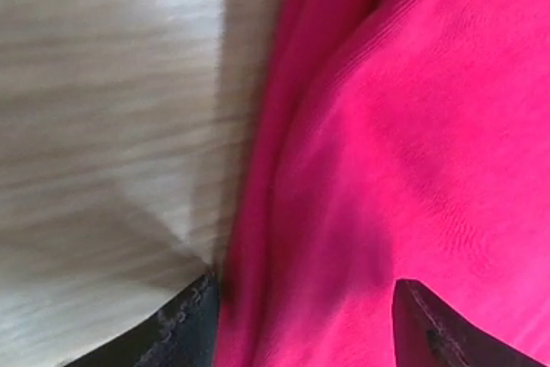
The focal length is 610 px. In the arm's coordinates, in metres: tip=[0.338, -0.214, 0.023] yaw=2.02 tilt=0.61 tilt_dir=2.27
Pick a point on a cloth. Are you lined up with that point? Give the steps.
Cloth: at (532, 28)
Going straight down, the gripper lands at: (306, 284)
Gap right in the picture ≈ 0.060 m
Gap up in the picture ≈ 0.052 m
Picture right, in the arm's axes = (cos(yaw), sin(yaw)) = (cos(2.02), sin(2.02)) = (-0.434, 0.901)
Picture up, in the arm's axes = (-sin(yaw), cos(yaw)) = (-0.901, -0.434)
Move = gap right · picture right + gap up · picture up = 0.060 · (-0.434, 0.901) + 0.052 · (-0.901, -0.434) = (-0.073, 0.031) m
Target = tip + move = (0.338, -0.214) + (-0.073, 0.031) = (0.265, -0.183) m
Distance to move = √((-0.073)² + 0.031²) = 0.079 m
Lined up (within 0.02 m)? 0.079 ≥ 0.02, so no
